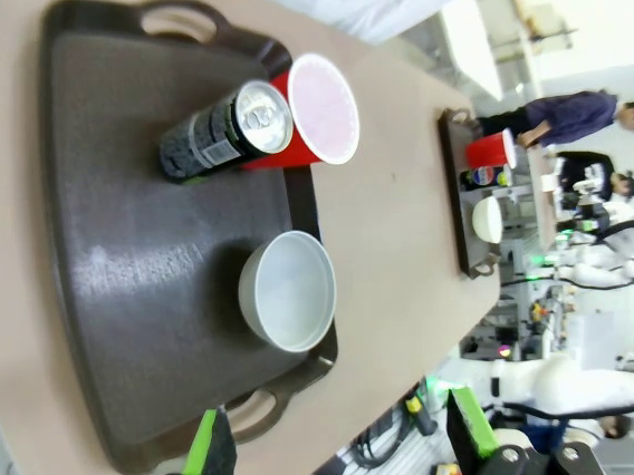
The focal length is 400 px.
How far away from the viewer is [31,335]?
23.8 centimetres

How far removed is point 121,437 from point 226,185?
26.1 cm

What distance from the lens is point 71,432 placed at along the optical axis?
0.826ft

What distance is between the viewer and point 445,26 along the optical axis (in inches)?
41.11

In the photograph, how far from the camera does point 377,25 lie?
0.64 metres

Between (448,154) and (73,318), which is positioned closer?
(73,318)

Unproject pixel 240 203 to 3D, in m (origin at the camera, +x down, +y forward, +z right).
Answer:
(-0.036, 0.414, -0.079)

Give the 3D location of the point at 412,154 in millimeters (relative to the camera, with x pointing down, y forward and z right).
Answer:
(-162, 762, 185)

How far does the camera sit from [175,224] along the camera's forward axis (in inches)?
13.87

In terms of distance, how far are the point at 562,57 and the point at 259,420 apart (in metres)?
4.14

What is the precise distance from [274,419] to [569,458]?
0.32 meters

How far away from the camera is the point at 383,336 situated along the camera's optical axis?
0.60 m

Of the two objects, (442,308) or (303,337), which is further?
(442,308)

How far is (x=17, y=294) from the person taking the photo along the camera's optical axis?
23.2 centimetres

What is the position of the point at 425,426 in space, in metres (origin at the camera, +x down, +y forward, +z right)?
(0.477, 0.925, 0.278)

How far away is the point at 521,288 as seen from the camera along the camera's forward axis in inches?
104.89

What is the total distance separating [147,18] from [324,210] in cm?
31.6

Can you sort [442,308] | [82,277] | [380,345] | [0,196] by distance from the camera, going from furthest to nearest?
[442,308] > [380,345] > [82,277] > [0,196]

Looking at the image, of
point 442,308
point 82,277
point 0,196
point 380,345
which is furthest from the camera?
point 442,308

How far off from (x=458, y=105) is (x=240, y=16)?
2.641ft

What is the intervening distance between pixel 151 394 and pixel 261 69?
369mm

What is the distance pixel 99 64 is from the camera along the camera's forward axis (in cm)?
29.3

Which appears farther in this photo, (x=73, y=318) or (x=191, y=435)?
(x=191, y=435)
